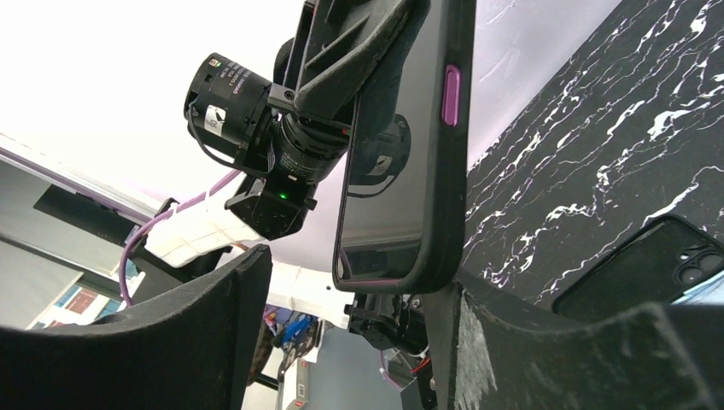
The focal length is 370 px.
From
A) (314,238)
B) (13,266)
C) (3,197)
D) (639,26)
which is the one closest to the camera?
(639,26)

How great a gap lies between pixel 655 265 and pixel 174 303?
407mm

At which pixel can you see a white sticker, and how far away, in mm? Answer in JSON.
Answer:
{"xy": [214, 120], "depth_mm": 276}

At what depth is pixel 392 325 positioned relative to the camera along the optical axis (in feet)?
1.604

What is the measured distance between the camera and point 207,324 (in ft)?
0.277

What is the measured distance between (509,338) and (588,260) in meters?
0.414

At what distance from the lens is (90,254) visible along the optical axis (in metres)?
2.808

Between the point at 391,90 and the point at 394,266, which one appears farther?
the point at 391,90

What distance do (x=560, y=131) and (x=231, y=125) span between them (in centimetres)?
47.9

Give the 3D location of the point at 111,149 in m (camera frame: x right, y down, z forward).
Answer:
(-0.475, -0.113, 0.694)

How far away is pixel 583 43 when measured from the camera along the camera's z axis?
0.611m

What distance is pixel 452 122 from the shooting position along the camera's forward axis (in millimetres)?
100

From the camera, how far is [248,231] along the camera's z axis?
1.205 feet

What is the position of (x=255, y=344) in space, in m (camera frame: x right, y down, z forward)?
(-0.036, 0.045, 0.123)

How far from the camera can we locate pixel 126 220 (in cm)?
80.3

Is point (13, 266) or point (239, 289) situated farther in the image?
point (13, 266)

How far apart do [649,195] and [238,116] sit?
411 millimetres

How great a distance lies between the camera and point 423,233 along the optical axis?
0.095 m
